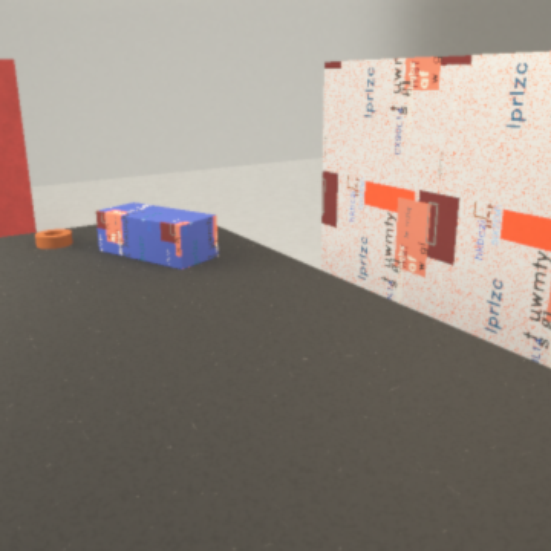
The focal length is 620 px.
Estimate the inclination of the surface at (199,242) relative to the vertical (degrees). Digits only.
0
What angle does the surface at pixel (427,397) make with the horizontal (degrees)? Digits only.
0
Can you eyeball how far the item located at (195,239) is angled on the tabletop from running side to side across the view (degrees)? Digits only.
35
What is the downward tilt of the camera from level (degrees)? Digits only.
18
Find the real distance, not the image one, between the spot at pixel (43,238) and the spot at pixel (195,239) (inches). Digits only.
11
